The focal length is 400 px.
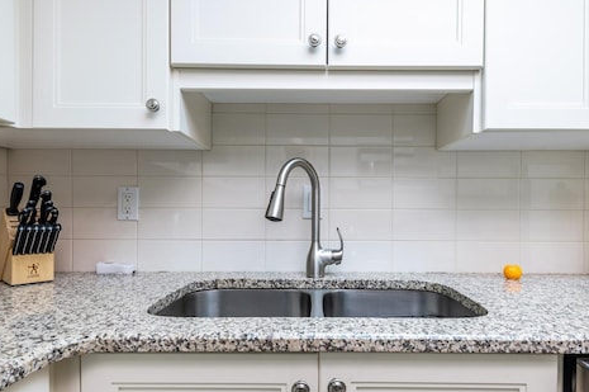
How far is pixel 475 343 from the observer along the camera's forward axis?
0.71 meters

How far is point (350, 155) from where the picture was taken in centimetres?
142

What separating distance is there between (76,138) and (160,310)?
60 centimetres

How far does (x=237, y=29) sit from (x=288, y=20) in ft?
0.45

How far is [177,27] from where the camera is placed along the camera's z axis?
1.09 m

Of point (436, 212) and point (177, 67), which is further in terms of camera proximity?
point (436, 212)

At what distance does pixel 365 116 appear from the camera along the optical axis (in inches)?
56.0

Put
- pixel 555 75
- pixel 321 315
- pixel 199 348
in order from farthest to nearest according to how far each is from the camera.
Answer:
pixel 321 315, pixel 555 75, pixel 199 348

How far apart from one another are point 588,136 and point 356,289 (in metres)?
0.83

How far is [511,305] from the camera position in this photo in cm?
94

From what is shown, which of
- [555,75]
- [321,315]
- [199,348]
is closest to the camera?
[199,348]

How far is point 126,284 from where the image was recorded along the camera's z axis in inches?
48.2

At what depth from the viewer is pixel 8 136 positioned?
1.22m

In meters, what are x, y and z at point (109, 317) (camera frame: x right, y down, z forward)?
(-0.39, 0.26, 0.86)

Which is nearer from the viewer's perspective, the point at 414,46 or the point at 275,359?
the point at 275,359

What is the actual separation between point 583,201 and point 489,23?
78 centimetres

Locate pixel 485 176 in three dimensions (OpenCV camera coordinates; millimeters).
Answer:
(694, -68, 1408)

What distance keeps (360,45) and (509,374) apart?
849 mm

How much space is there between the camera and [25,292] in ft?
3.66

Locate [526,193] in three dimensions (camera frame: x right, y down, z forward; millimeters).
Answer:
(842, -9, 1400)

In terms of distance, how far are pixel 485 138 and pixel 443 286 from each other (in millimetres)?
466

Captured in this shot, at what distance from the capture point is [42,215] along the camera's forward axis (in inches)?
47.8
